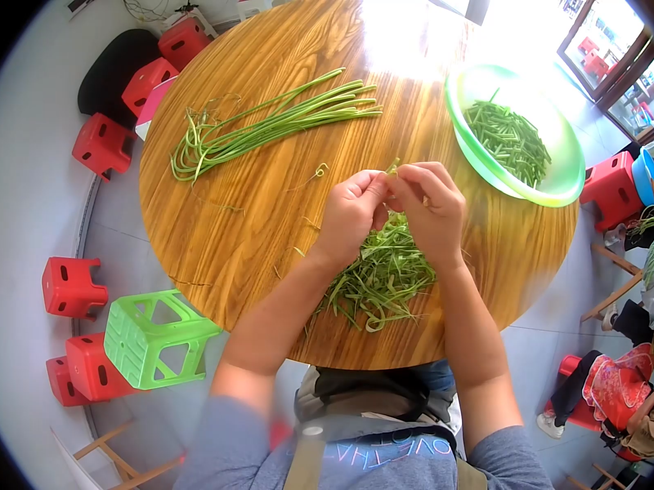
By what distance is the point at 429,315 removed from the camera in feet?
1.08

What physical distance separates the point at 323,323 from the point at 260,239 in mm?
158

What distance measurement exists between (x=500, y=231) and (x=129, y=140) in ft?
6.66

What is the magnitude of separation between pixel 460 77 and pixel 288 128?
31.5 centimetres

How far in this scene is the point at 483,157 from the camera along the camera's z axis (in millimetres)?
271

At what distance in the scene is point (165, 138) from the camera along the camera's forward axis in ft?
1.47

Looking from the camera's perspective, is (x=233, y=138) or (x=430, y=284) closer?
(x=430, y=284)

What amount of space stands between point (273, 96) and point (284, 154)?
155mm

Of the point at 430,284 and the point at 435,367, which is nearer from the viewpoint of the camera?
the point at 430,284

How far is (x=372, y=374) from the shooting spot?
1.388ft

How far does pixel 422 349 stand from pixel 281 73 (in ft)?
1.94

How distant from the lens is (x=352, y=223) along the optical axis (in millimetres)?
249

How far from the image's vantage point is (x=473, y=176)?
0.36 metres

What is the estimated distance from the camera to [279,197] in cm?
38.7

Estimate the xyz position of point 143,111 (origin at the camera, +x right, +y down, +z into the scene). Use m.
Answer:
(-0.878, -0.641, 0.826)

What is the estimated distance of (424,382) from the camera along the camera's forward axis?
0.40 m

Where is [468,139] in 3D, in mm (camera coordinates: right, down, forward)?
(187, -144, 275)

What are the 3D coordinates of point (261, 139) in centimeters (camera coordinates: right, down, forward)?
(-11.7, -18.7, 40.7)

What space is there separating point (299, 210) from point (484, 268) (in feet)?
0.98

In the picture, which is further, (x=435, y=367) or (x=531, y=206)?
(x=435, y=367)

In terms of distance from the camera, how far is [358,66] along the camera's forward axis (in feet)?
1.41
